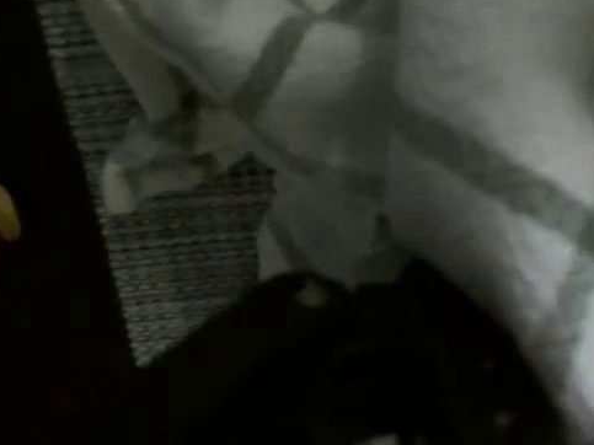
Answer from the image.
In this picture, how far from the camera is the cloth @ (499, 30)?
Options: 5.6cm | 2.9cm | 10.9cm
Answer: 10.9cm
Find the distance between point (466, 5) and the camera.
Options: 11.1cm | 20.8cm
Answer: 11.1cm
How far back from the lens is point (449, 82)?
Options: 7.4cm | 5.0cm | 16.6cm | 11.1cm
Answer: 11.1cm
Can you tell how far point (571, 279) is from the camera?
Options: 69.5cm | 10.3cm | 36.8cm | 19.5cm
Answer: 10.3cm
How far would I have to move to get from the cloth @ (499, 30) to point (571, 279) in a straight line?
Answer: 3.2cm
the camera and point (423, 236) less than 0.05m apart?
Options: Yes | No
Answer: No
